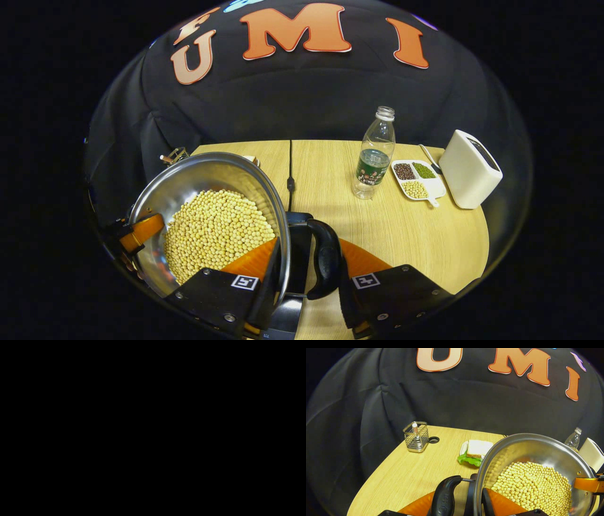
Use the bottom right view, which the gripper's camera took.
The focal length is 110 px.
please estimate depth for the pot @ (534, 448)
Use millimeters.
184 millimeters
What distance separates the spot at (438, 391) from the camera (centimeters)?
54.6 centimeters
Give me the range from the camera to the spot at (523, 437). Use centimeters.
17.6 centimeters
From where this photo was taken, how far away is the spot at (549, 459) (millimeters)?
178 millimeters
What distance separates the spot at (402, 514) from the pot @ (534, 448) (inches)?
10.1 inches
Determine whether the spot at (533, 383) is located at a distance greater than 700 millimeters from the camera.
No
